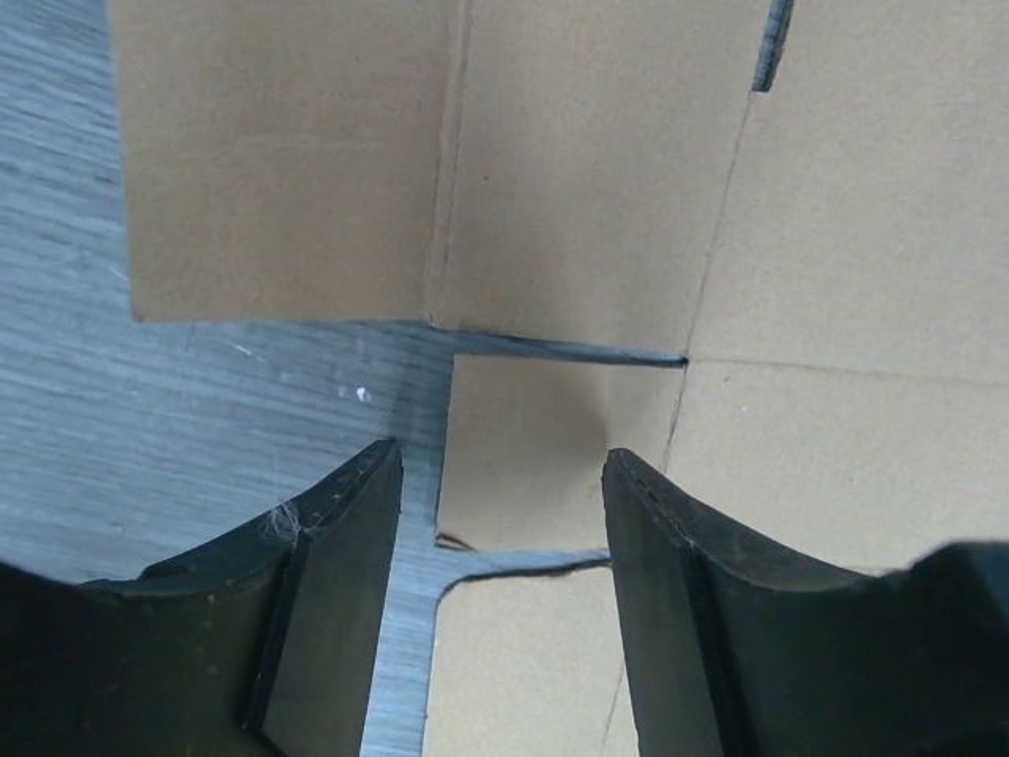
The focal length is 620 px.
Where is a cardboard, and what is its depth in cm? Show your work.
Pixel: (495, 166)
Edges: (123, 175), (726, 175)
Size in the image = 726 - 123 = 603 px
Physical size ~ 12.7 cm
Distance = focal length * physical size / size in the image = 620 * 12.7 / 603 = 13.1 cm
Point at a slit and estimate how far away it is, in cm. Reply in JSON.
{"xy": [773, 46], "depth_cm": 12.7}
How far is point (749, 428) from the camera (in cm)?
16.1
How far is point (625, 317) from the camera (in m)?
0.146
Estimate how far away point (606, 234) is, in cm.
13.8
